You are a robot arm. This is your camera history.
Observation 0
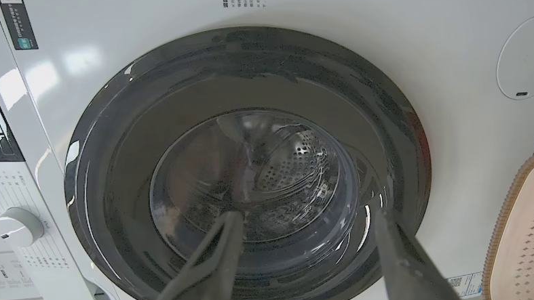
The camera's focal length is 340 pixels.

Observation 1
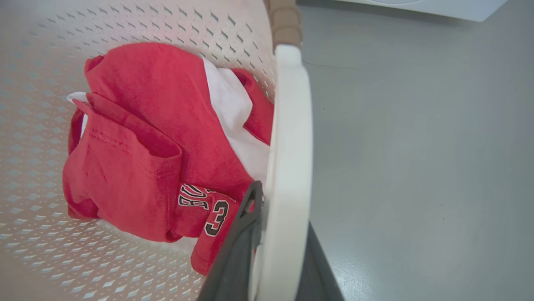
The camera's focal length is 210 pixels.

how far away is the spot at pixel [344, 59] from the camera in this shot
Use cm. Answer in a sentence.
The distance from the camera to the spot at pixel [344, 59] comes out to 23.2 cm.

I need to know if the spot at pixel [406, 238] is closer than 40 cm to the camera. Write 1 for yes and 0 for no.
1

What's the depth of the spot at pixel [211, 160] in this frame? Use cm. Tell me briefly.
The spot at pixel [211, 160] sits 15.9 cm from the camera.

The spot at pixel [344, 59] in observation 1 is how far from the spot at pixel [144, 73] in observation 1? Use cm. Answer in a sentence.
The Euclidean distance from the spot at pixel [144, 73] in observation 1 to the spot at pixel [344, 59] in observation 1 measures 20.2 cm.

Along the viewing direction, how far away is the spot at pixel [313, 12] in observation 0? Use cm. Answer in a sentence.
The distance between the lens and the spot at pixel [313, 12] in observation 0 is 34.6 cm.

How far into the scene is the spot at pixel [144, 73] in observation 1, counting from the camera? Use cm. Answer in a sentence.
The distance from the camera to the spot at pixel [144, 73] in observation 1 comes out to 16.2 cm.

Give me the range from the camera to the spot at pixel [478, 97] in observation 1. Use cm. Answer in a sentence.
The depth at the spot at pixel [478, 97] in observation 1 is 20.2 cm.

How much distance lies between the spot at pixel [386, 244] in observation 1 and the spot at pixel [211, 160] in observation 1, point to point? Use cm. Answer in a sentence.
The real-world distance between the spot at pixel [386, 244] in observation 1 and the spot at pixel [211, 160] in observation 1 is approximately 19.5 cm.

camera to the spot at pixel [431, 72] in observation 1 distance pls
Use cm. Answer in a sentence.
The spot at pixel [431, 72] in observation 1 appears at a camera distance of 21.4 cm.

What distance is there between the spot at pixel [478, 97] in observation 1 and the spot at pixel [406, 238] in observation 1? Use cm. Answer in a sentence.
The Euclidean distance from the spot at pixel [478, 97] in observation 1 to the spot at pixel [406, 238] in observation 1 measures 16.3 cm.

